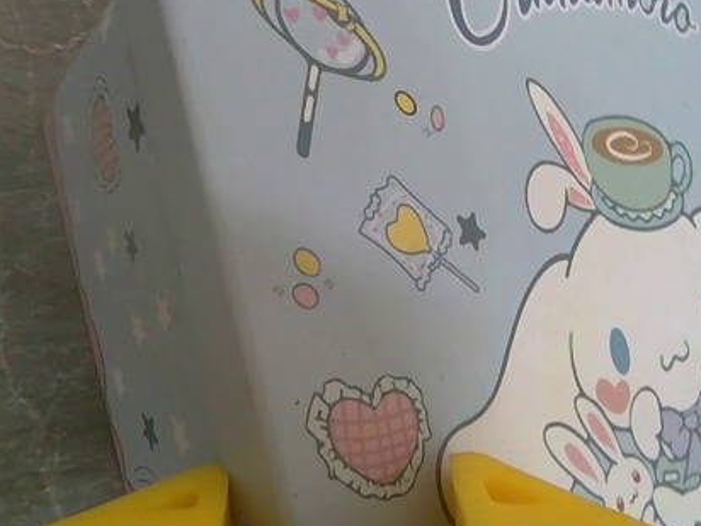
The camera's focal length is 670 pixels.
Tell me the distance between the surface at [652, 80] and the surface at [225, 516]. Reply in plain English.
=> It comes to 117 millimeters.
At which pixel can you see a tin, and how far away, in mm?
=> [475, 181], 104 millimeters
